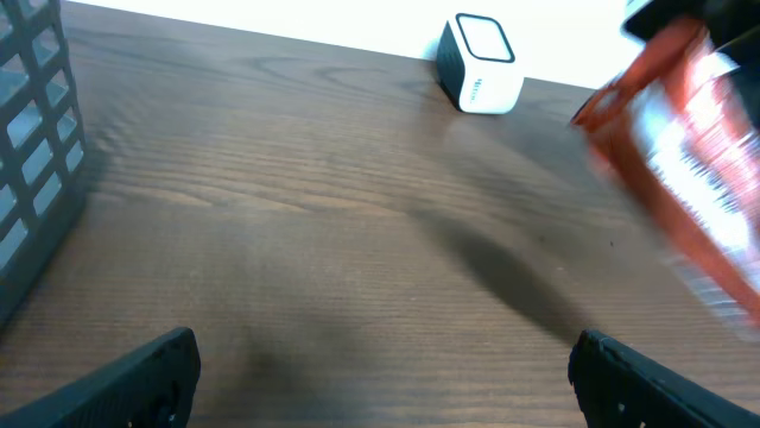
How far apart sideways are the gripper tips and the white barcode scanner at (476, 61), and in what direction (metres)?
Right 0.113 m
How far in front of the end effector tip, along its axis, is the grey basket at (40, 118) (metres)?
0.125 m
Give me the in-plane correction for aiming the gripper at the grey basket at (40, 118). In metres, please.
Left 0.174 m / up 0.031 m
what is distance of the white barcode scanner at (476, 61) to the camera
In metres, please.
0.466 m
